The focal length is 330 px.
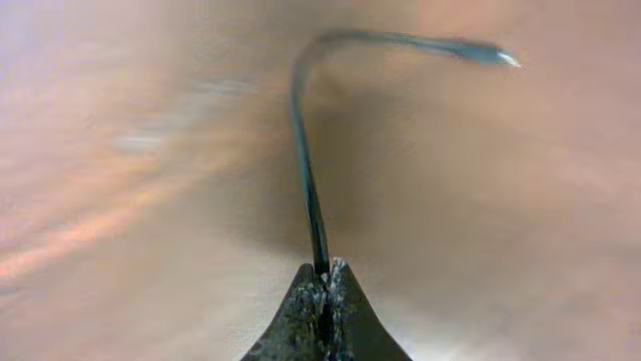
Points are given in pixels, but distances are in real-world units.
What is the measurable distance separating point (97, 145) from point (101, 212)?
0.042m

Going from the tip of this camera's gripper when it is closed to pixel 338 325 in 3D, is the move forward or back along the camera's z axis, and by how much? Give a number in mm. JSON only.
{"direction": "back", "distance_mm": 28}

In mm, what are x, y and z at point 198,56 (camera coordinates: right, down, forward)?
(-76, -79, 208)

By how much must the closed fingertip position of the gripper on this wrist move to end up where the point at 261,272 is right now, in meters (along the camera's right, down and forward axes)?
(-0.030, 0.016, 0.081)

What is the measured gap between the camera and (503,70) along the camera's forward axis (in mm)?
186

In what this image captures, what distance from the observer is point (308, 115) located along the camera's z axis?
192 millimetres

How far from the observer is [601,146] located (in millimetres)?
171

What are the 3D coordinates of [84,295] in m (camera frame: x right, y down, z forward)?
(-0.133, 0.066, 0.183)

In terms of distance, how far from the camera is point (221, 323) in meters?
0.173

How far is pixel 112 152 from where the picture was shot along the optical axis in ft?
0.656

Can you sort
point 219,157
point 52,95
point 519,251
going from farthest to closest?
point 52,95, point 219,157, point 519,251

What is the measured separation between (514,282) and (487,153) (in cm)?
6.8

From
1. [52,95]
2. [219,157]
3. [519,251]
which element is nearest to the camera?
[519,251]

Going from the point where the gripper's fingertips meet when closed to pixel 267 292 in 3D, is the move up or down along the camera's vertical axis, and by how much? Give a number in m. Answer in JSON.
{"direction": "down", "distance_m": 0.026}

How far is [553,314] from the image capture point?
0.516 feet

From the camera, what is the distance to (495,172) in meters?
0.174

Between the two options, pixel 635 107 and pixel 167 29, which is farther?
pixel 167 29

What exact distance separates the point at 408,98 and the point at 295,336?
0.157 m

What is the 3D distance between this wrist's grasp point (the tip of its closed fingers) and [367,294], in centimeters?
8.2

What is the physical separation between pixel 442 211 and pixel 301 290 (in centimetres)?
11.5

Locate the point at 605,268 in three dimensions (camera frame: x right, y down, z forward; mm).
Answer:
(142, 44, 159)

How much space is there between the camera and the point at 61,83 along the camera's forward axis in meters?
0.214

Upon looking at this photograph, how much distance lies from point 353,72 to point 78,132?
6.98 inches

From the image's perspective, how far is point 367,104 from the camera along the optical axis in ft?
0.623

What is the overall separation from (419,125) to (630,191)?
11.1cm

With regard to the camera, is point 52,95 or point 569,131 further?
point 52,95
